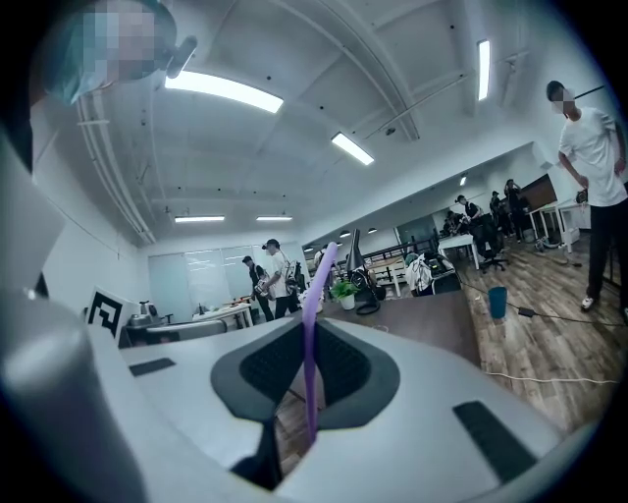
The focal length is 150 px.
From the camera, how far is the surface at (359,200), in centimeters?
about 413.9 centimeters

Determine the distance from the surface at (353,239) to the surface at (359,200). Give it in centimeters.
about 361.2 centimeters

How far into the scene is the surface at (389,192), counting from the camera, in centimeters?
about 349.6 centimeters

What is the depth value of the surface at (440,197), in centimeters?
about 388.7 centimeters

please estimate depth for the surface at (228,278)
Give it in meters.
about 4.060 meters

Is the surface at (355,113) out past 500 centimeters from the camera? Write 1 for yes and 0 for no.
0

